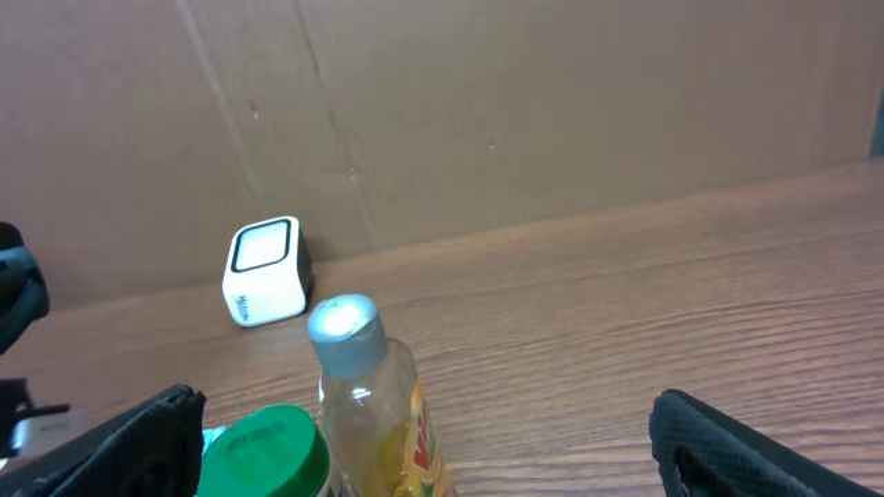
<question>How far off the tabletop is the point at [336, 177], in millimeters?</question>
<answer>116 mm</answer>
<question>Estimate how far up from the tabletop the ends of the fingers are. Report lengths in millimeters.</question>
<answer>189 mm</answer>
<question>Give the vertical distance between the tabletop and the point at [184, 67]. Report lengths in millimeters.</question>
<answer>296 mm</answer>
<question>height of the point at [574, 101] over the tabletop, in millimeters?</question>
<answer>149 mm</answer>
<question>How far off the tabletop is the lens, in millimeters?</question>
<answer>259 mm</answer>
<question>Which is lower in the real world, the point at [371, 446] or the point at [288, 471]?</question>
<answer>the point at [288, 471]</answer>
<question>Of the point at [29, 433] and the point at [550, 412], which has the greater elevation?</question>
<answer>the point at [29, 433]</answer>
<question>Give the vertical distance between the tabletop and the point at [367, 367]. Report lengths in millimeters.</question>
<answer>142 mm</answer>
